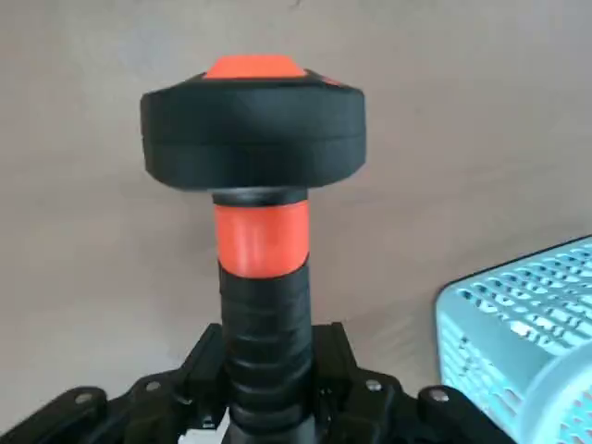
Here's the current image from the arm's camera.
(1) Say whether the light blue basket at column 518, row 310 is located less than 210 millimetres from the camera that shot this. (yes/no)
Solution: no
(2) Find the distance between point column 170, row 240 and the camera.
Solution: Estimated at 331 millimetres.
(3) Quick one: depth of point column 190, row 48?
Solution: 288 millimetres from the camera.
(4) Estimate depth: point column 542, row 281.
Solution: Maybe 371 millimetres.
(5) Find the depth of point column 381, row 232.
Solution: Maybe 379 millimetres.
(6) Which has the lower depth value, point column 536, row 429 or point column 477, row 161?
Solution: Should be point column 536, row 429.
(7) Checking: how far is point column 279, row 294 from my camera right now?
Solution: 98 millimetres, roughly.
